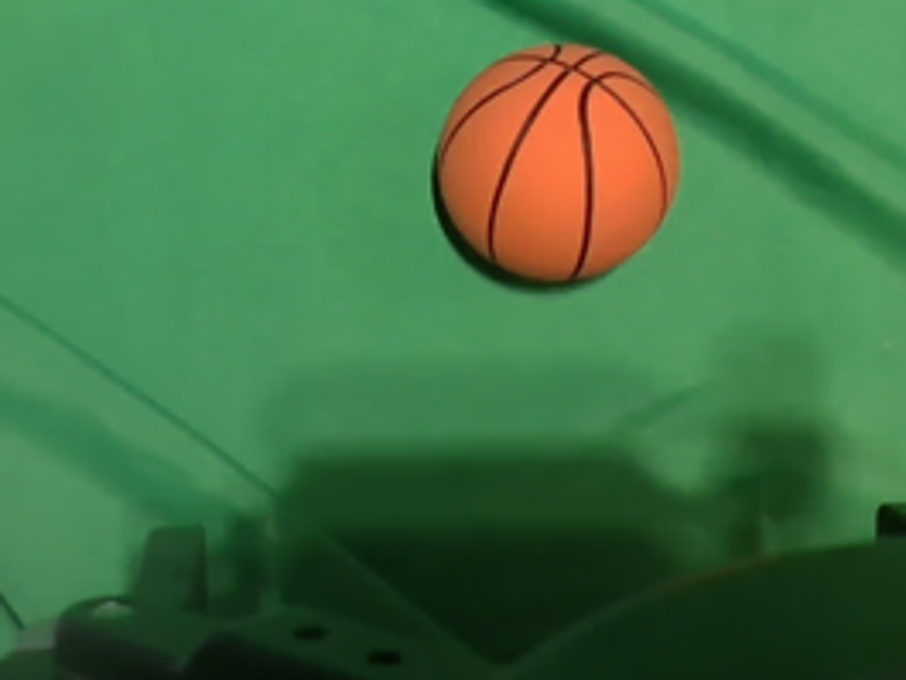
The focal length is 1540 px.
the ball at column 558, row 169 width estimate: 6 cm.
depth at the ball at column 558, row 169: 37 cm.
